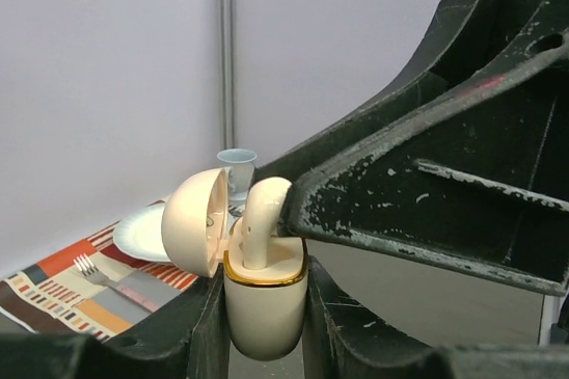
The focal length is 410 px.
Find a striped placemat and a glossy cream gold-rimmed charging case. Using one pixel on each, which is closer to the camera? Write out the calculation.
Striped placemat: pixel (47, 298), depth: about 59.0 cm
Glossy cream gold-rimmed charging case: pixel (264, 264), depth: about 10.4 cm
Depths: 10.4 < 59.0
Closer: glossy cream gold-rimmed charging case
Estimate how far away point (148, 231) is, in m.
0.728
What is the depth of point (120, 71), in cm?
74.3
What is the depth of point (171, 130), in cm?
88.3
